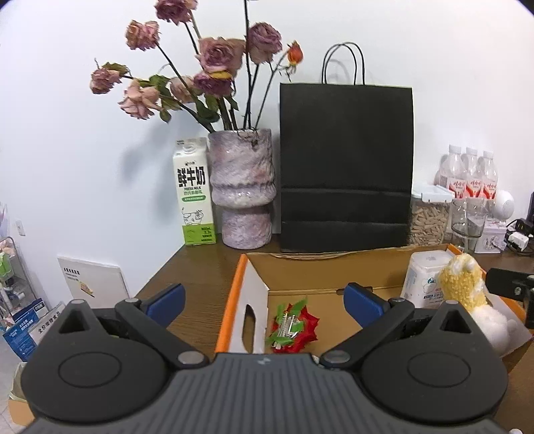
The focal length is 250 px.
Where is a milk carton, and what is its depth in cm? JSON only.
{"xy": [190, 160], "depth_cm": 49.2}
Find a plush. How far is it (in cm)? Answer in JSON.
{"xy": [460, 279], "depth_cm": 20.6}
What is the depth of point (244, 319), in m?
0.251
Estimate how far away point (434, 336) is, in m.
0.058
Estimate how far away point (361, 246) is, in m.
0.475
